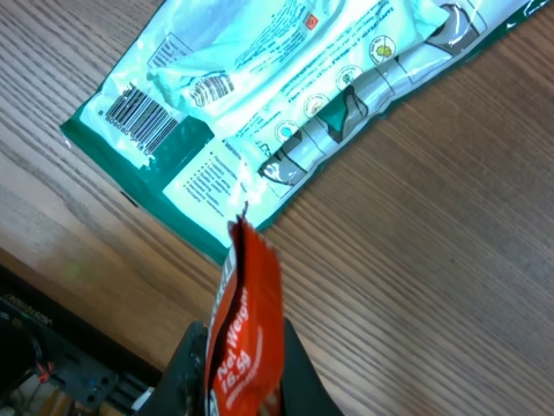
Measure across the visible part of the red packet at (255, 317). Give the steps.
Actual size ~ 1.3 cm
Edges: (211, 317), (282, 317)
Size in the image = 282 - 211 = 71 px
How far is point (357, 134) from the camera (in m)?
0.221
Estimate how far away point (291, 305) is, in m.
0.285
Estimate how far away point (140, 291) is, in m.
0.313
